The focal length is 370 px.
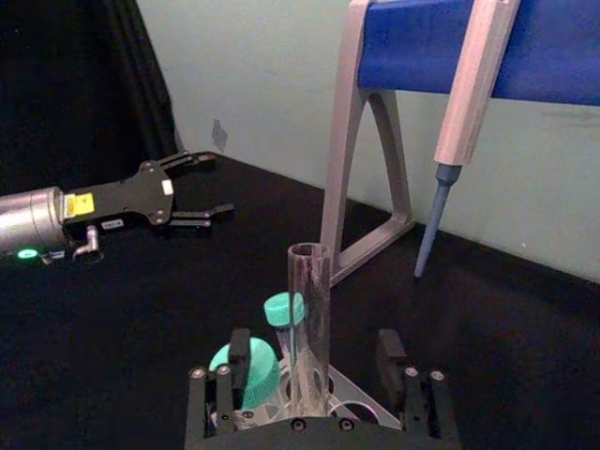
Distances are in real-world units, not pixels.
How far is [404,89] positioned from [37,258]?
1.166ft

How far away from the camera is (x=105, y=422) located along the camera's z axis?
0.962 feet

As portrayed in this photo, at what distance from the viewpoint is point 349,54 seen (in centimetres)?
32.8

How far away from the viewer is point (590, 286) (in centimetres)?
36.6

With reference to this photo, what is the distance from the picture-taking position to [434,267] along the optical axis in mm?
418

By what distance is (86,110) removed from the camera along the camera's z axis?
33.79 inches

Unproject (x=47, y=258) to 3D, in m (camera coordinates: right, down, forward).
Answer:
(-0.241, 0.032, 0.352)

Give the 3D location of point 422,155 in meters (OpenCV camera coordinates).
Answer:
(0.156, -0.088, 0.461)

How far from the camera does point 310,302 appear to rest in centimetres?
13.9

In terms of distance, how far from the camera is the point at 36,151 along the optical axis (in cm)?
81.2

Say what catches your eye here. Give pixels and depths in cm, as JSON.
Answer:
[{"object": "test tube", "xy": [308, 319], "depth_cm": 14.0}]

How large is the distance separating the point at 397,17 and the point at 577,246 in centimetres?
29.0

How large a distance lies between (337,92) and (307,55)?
222mm

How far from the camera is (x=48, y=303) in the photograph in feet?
1.446

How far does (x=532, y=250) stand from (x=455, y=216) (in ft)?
0.303

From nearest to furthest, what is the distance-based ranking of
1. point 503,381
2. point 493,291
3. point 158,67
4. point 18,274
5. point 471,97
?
point 471,97
point 503,381
point 493,291
point 18,274
point 158,67

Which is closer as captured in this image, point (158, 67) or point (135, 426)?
point (135, 426)

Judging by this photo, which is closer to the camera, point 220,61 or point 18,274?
point 18,274
